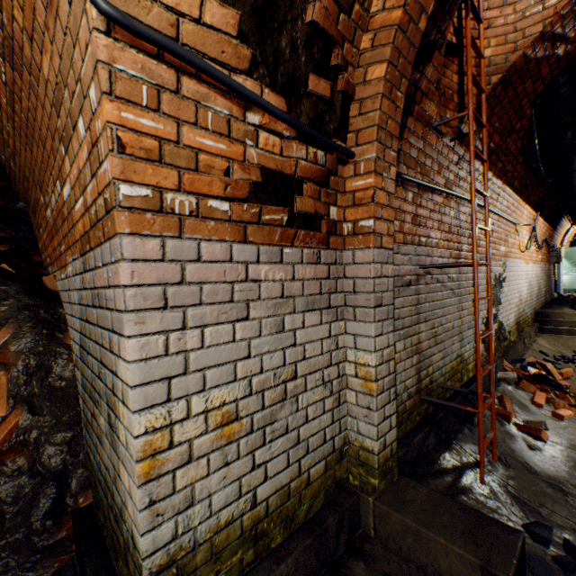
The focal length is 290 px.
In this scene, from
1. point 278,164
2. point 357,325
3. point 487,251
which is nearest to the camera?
point 278,164

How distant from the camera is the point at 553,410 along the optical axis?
372 cm

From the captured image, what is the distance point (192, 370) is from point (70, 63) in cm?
137

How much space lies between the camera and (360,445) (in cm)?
188

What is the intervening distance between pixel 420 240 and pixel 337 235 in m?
1.30

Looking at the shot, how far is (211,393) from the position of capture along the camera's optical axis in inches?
49.9

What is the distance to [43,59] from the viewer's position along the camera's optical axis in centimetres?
147

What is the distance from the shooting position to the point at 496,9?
288 cm

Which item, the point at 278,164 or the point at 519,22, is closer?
the point at 278,164

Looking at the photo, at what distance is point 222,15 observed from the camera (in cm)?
115

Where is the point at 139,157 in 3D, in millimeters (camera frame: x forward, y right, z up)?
(1049, -539, 477)

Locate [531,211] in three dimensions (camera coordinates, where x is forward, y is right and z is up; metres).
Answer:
(6.48, 5.48, 1.73)

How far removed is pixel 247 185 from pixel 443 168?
252 centimetres

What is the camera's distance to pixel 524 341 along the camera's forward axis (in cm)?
612

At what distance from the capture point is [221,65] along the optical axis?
1220 mm

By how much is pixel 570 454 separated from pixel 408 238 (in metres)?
2.90

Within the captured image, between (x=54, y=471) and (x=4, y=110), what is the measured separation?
296 cm

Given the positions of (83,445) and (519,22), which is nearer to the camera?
(83,445)

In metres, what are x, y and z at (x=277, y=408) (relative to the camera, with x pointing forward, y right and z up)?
(1.53, -0.05, -0.64)

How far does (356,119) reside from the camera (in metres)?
1.79

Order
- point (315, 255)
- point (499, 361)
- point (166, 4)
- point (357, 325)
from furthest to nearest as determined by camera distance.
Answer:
1. point (499, 361)
2. point (357, 325)
3. point (315, 255)
4. point (166, 4)

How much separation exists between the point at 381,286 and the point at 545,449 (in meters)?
3.00
